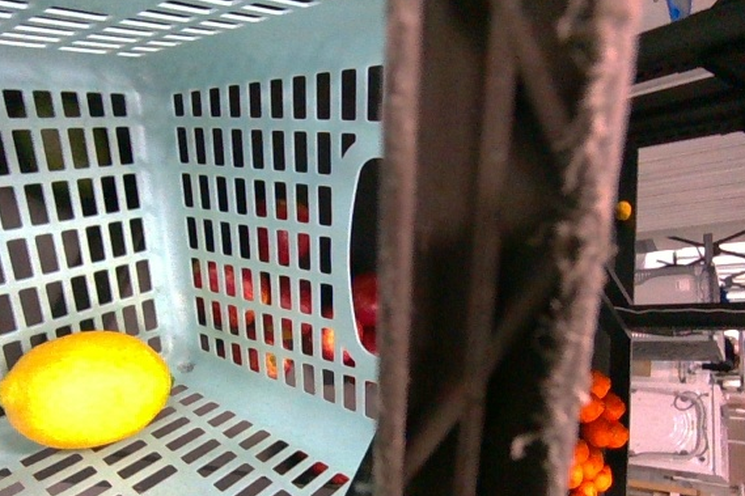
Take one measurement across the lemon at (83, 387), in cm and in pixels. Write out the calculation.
Physical size ≈ 6.0 cm
Edge pixels: (69, 336), (100, 445)
Size in the image = √((100 − 69)² + (445 − 336)²) = 113 px
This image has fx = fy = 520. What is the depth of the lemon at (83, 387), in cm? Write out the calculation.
Depth = focal length × physical size / size in the image = 520 × 6.0 / 113 = 27.6 cm
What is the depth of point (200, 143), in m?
0.302
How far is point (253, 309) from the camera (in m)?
0.316
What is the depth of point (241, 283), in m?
0.314
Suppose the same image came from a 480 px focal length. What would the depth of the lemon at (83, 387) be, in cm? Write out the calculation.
Depth = focal length × physical size / size in the image = 480 × 6.0 / 113 = 25.5 cm
